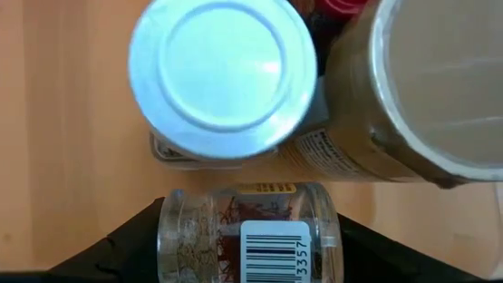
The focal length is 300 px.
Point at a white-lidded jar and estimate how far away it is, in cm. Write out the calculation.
Pixel: (222, 77)
Edge pixels: (129, 79), (316, 79)
Size in the image = 316 − 129 = 187 px
True size ≈ 4.7 cm
Depth = focal length × true size / size in the image = 300 × 4.7 / 187 = 7.5 cm
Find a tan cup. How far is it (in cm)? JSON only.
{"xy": [430, 91], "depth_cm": 7.2}
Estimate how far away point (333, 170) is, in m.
0.112
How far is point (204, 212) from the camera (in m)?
0.088
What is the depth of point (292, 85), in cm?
7.3
